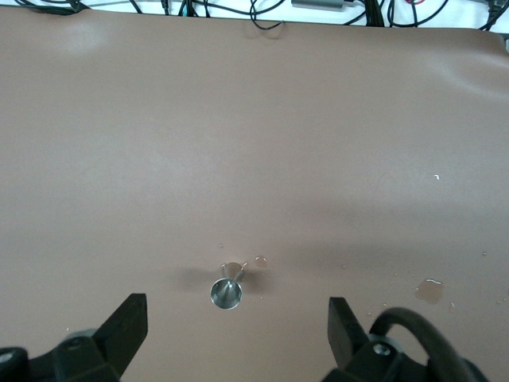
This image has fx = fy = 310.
Query: Find the depth of the puddle. I need it in millimeters.
Result: 581
Query: Looking at the puddle, how wide is it? I need it in millimeters.
Result: 49
